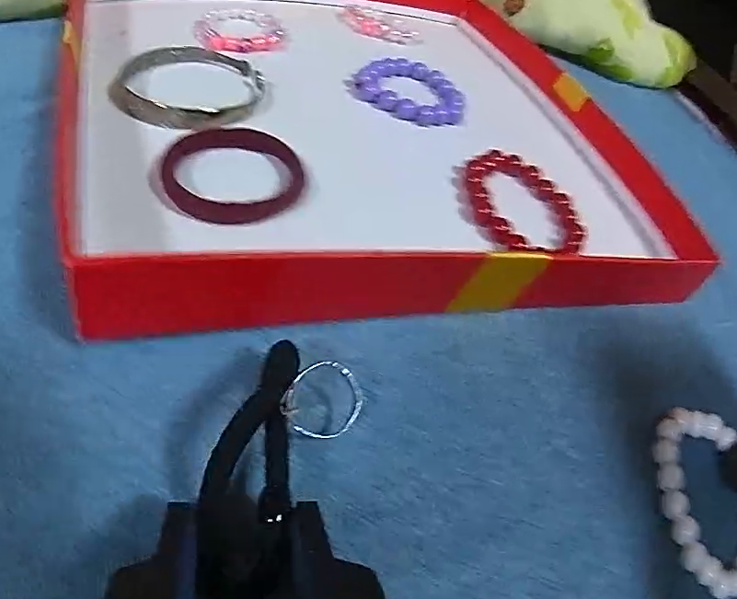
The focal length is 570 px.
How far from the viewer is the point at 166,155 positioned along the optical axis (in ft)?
0.60

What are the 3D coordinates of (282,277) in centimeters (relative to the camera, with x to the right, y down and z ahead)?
(-2.2, -0.6, 14.3)

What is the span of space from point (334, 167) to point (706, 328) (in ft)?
0.63

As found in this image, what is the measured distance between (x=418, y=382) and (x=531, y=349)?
4.8cm

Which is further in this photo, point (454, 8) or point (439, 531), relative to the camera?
point (454, 8)

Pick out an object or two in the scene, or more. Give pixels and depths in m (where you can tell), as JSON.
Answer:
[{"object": "thin silver ring", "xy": [326, 399]}, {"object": "maroon bangle", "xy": [234, 177]}, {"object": "silver bangle", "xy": [190, 89]}, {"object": "red tray", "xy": [328, 296], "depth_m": 0.155}, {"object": "white bead bracelet", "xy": [671, 489]}, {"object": "black elastic band", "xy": [278, 388]}]

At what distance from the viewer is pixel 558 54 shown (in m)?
0.44

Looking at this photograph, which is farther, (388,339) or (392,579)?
(388,339)

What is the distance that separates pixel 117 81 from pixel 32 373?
0.14 metres

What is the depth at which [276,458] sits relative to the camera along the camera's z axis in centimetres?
12.7

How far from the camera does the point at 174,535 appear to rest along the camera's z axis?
0.09 metres

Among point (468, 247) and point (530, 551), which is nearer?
point (530, 551)

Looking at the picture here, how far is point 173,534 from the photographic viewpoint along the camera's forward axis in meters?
0.09

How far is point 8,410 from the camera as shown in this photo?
118 mm

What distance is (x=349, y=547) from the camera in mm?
125

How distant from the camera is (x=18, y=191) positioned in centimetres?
16.8

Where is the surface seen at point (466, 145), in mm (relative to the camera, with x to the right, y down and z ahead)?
(48, -72, 256)

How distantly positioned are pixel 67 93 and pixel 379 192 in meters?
0.12
